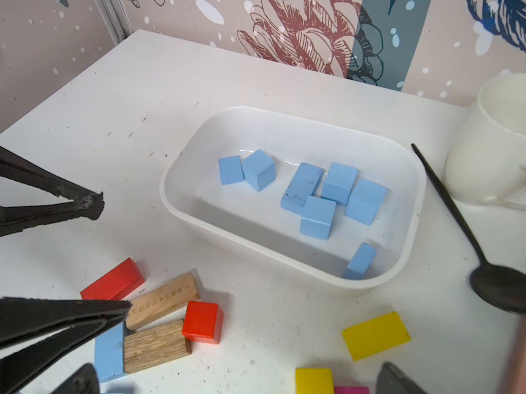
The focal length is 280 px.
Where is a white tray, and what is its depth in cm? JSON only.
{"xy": [241, 219], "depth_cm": 33.5}
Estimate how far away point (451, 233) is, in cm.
29.1
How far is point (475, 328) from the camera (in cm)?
24.4
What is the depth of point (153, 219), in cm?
35.6
